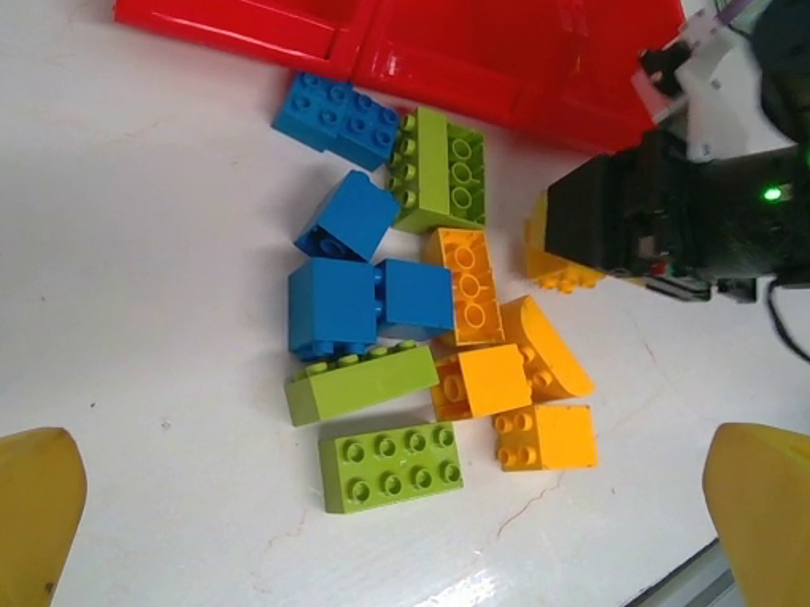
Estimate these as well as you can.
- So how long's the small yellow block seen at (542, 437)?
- 5cm
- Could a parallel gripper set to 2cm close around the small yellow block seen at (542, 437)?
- nope
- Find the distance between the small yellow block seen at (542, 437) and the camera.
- 31cm
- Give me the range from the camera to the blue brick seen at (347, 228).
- 30cm
